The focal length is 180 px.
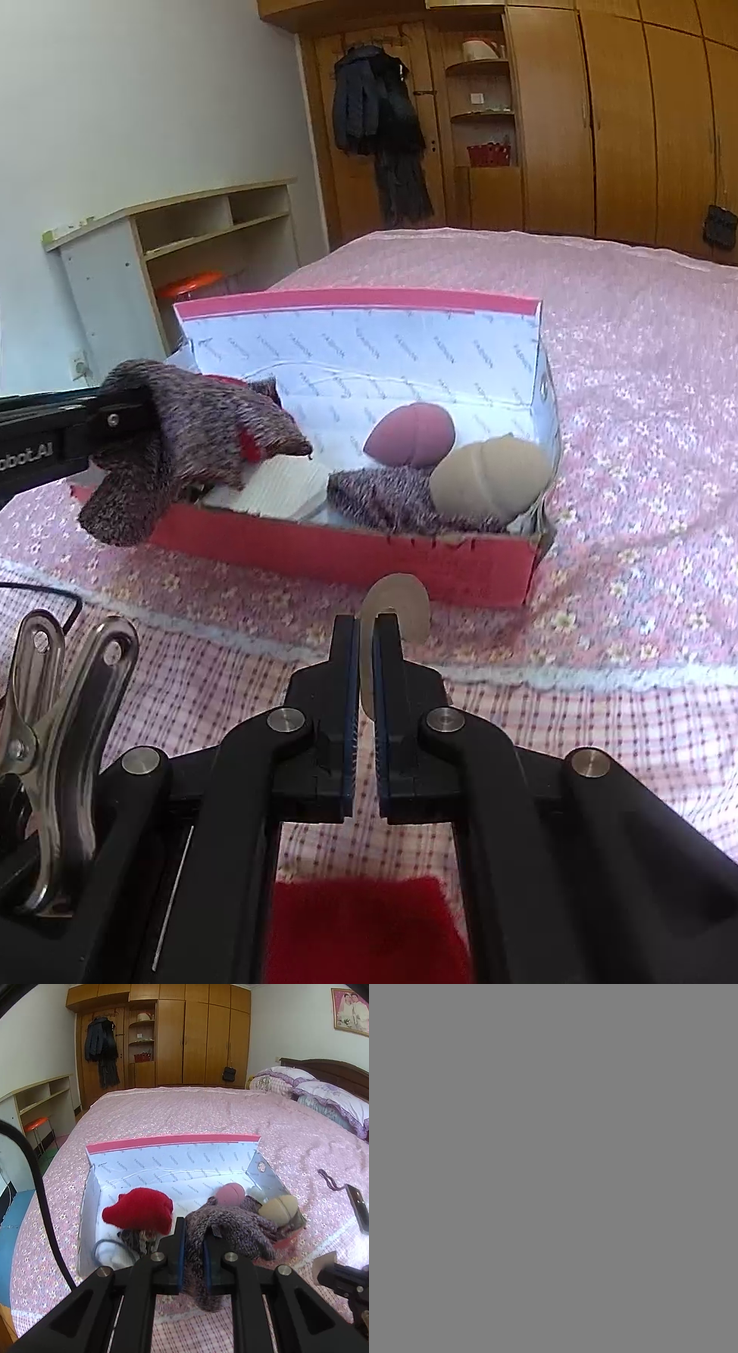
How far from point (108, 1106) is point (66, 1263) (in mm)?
811

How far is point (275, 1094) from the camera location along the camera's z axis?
1.228 m

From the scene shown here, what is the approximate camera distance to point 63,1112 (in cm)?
162.9

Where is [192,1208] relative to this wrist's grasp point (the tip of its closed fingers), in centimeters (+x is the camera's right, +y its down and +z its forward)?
(0.7, 1.8, 12.9)

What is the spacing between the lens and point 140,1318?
4.0 centimetres

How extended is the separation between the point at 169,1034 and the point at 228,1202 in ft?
9.500

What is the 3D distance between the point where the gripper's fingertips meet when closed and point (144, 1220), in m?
0.064

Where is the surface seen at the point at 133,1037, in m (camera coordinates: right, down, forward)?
(-0.918, -2.364, 2.384)

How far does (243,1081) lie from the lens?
2891mm

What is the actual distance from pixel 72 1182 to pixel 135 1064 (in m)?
2.877

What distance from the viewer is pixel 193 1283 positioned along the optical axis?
94mm

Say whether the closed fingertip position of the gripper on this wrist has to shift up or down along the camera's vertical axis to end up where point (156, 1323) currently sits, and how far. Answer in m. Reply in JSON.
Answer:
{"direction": "down", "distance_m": 0.125}

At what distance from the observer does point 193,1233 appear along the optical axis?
9.5 cm

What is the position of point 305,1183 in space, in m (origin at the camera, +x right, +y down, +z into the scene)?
(0.263, 0.028, 0.311)

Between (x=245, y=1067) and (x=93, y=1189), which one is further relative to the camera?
(x=245, y=1067)

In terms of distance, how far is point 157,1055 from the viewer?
7.546 feet

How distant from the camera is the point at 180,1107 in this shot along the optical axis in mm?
722

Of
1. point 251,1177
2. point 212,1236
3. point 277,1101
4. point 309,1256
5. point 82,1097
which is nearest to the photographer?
point 212,1236

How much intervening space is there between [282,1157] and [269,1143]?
2.93 inches

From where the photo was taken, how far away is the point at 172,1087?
2656mm

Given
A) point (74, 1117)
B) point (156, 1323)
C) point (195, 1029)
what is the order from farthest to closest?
point (195, 1029)
point (74, 1117)
point (156, 1323)

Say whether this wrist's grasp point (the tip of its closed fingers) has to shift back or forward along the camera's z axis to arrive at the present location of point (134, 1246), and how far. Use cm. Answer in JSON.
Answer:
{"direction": "forward", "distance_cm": 5.2}

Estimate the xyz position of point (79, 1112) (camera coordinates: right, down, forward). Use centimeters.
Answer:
(-194.7, -106.5, 270.0)

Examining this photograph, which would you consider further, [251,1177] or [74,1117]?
[74,1117]

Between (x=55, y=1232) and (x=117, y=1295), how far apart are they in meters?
0.218

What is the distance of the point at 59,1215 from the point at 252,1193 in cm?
32.6

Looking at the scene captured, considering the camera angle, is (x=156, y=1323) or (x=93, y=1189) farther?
(x=93, y=1189)
